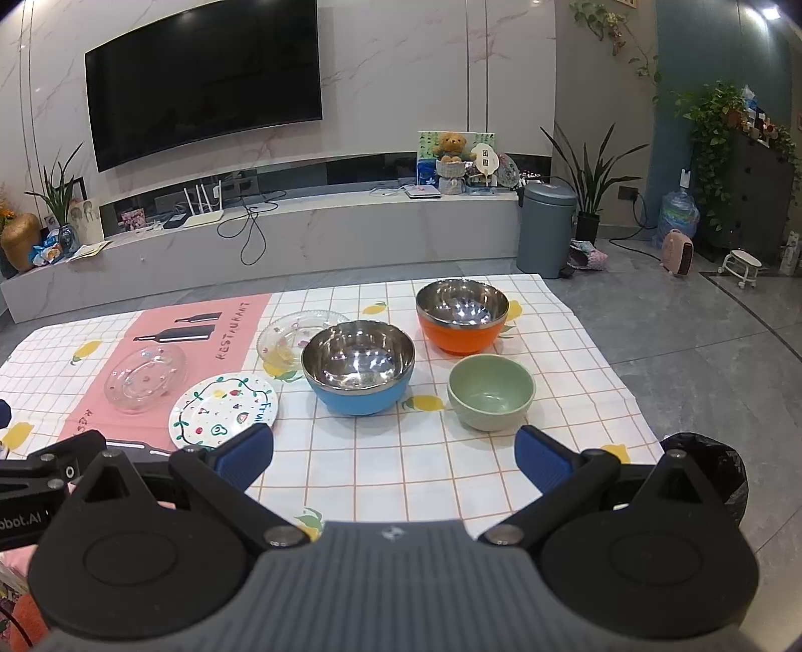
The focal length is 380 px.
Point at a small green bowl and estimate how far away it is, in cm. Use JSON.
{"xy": [491, 391], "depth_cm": 44.1}
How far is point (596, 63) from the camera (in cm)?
143.9
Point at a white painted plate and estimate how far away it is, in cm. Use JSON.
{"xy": [223, 411], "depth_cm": 43.6}
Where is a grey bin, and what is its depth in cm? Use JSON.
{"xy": [546, 228], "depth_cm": 149.8}
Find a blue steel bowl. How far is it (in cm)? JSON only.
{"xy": [359, 367], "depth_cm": 45.3}
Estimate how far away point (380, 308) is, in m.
0.639
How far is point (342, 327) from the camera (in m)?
0.463
